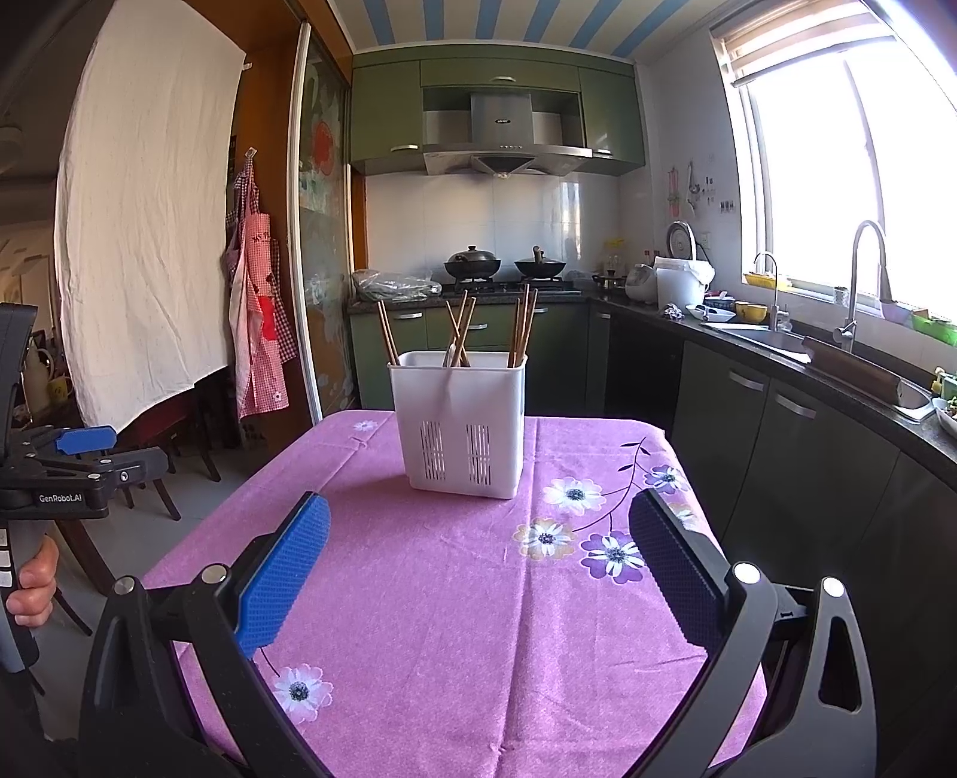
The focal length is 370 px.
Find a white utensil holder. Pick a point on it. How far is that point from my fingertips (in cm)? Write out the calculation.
Where the fingertips would meet: pixel (478, 497), depth ≈ 12.9 cm
White utensil holder: pixel (460, 419), depth ≈ 39.2 cm
Ahead = object depth − fingertip depth = 39.2 − 12.9 = 26.3 cm
Right of the fingertips ≈ -1.7 cm
Down from the fingertips ≈ -1.0 cm
Straight-line distance = √(ahead² + right² + down²) = √(26.3² + (-1.7)² + (-1.0)²) = 26.4 cm
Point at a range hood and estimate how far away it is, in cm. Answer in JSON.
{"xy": [503, 147], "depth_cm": 168.6}
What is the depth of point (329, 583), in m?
0.297
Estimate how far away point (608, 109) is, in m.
1.640
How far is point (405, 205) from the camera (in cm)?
216.4
